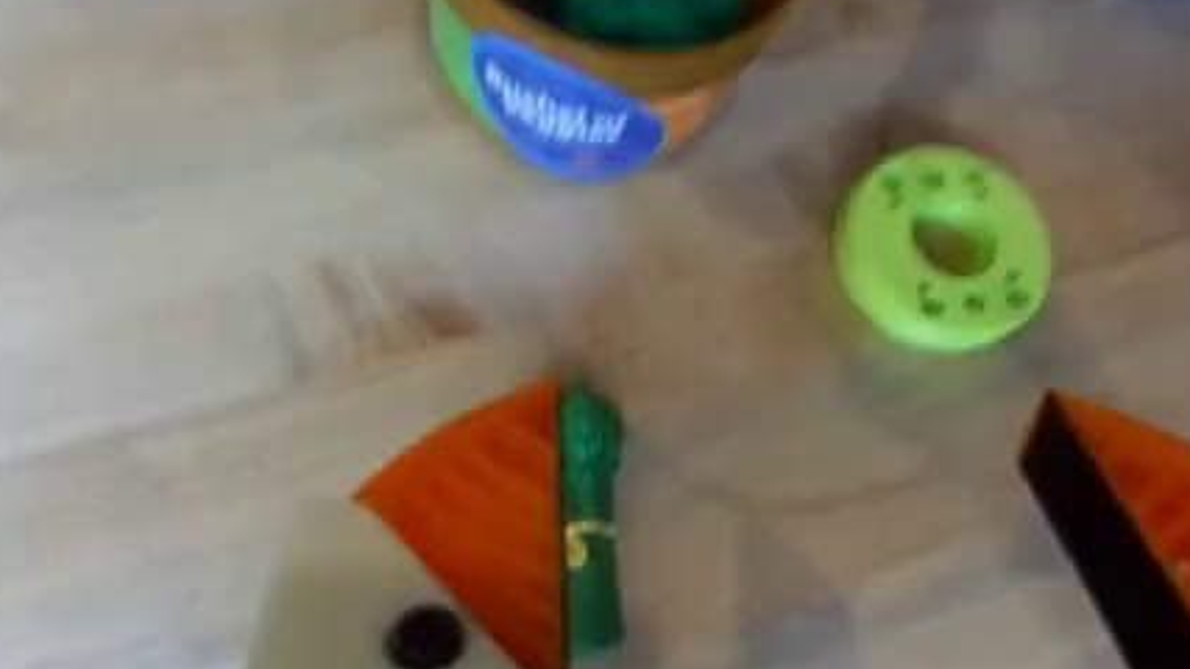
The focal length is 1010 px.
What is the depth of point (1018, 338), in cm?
44.3
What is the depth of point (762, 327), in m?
0.426
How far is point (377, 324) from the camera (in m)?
0.399
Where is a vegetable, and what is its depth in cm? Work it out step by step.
Location: (589, 517)
Edges: (590, 388), (590, 656)
Apparent span = 656 - 388 = 268 px
Actual span ≈ 9.9 cm
Distance from the camera = focal length · actual span / apparent span = 1010 · 9.9 / 268 = 37.3 cm
